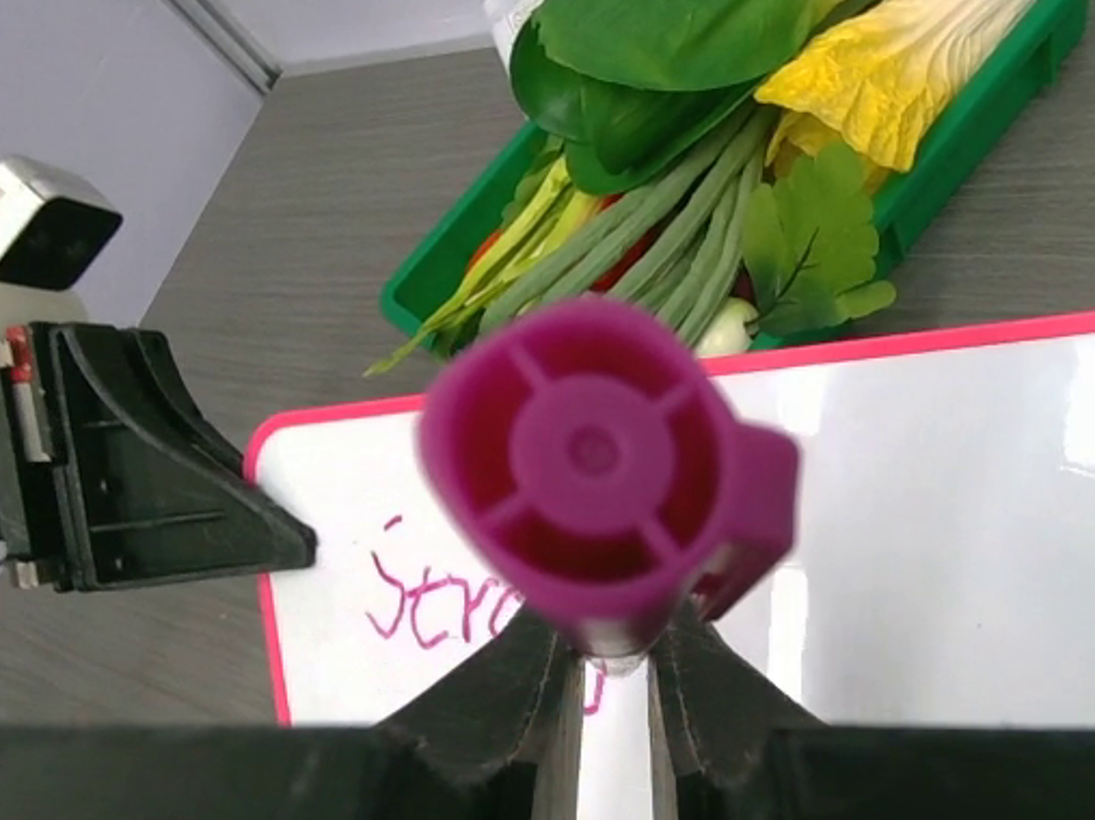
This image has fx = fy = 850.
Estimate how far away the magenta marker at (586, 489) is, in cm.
6.9
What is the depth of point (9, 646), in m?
0.621
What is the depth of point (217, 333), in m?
0.672
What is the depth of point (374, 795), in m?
0.036
